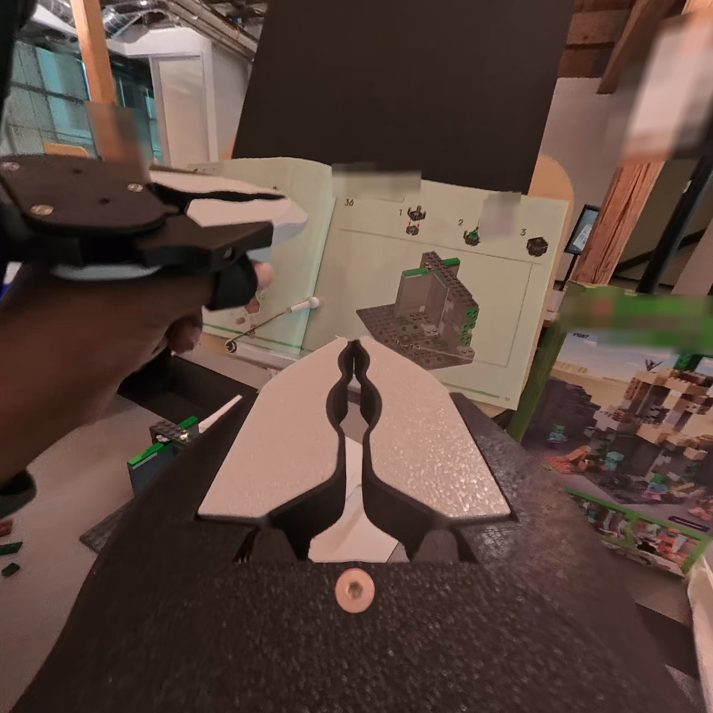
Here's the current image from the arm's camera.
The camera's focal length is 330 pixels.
For this image, is the camera closer to point (220, 28) or not, when compared with point (712, 225)? Answer yes or no.
yes
Where along the depth axis is point (14, 135), counting from the camera? Give it in feet. Tell me briefly.
Its depth is about 15.6 feet.
closest to cam between point (110, 521) and point (40, 69)? Tell me briefly.
The nearer one is point (110, 521).
In this picture, how far from the camera is point (253, 67)? Give it in feet. Tell me briefly.
The camera is 1.1 feet from point (253, 67).
Distance from point (14, 135) to point (40, 69)? Give it in feet. Tell me briefly.
About 3.3 feet.
Report the depth value at point (1, 124). Give it in feet. Tell me briefly.
Its depth is about 0.3 feet.
